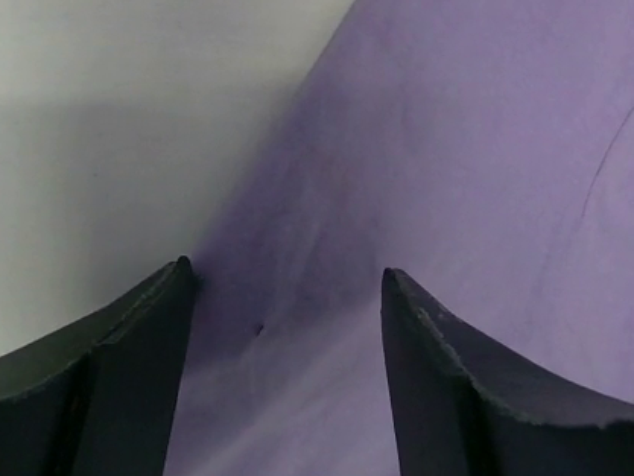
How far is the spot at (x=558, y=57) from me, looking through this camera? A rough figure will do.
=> 19 cm or so.
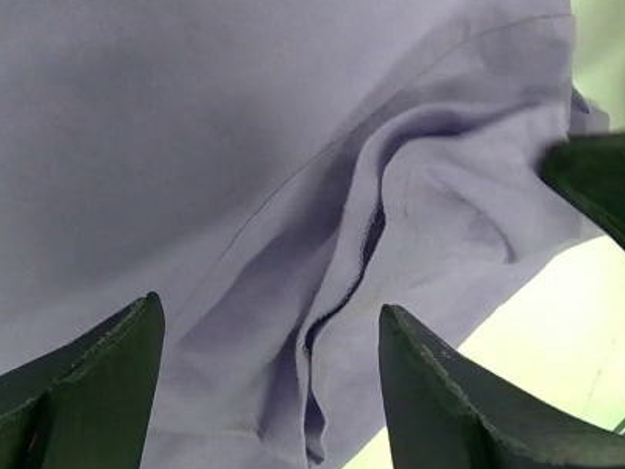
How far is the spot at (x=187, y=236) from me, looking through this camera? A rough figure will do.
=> 19 cm or so.
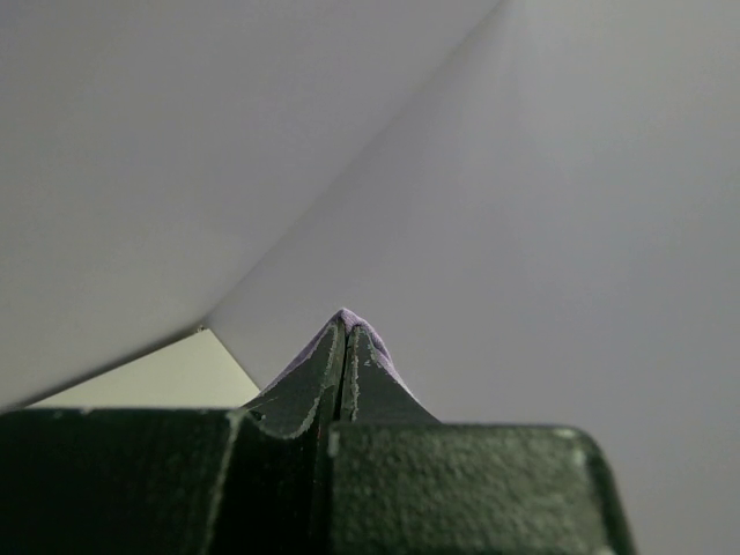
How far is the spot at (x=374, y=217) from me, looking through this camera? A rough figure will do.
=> 83 cm or so.
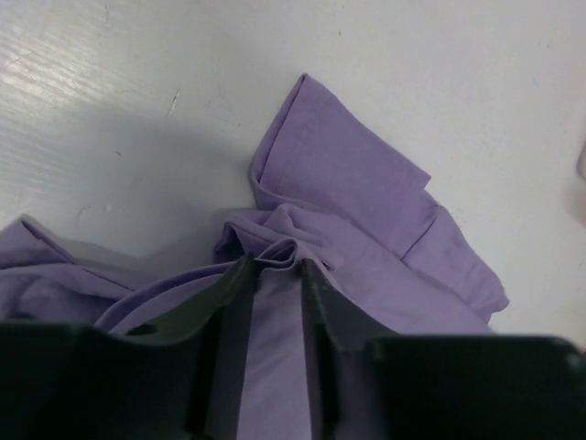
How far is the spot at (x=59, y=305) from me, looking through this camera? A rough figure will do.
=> 15 cm or so.
